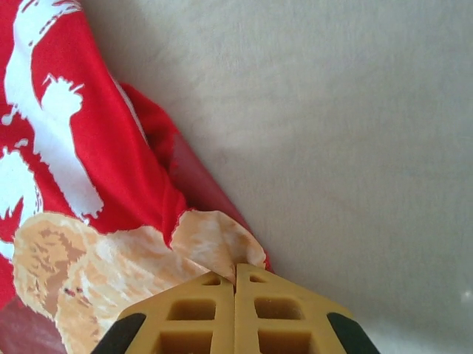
The separation between the fingertips and the orange-printed cloth located at (x=213, y=243) measures eighteen millimetres.
